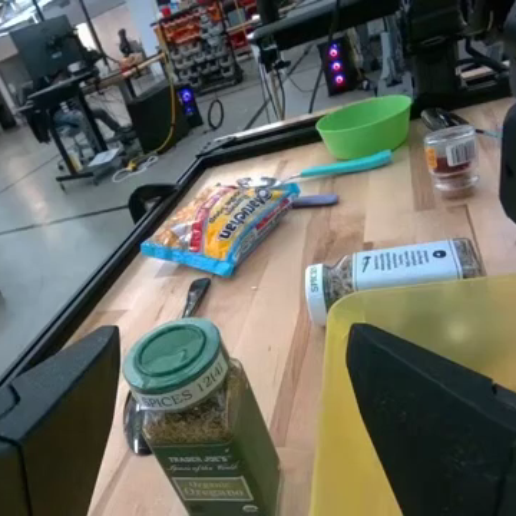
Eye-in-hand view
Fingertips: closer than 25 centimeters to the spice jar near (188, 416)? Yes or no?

yes

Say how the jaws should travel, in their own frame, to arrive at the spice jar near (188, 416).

left 1.2 centimeters, down 7.5 centimeters, forward 6.9 centimeters

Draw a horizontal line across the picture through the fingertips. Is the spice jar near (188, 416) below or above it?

below

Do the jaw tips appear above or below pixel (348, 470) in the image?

above

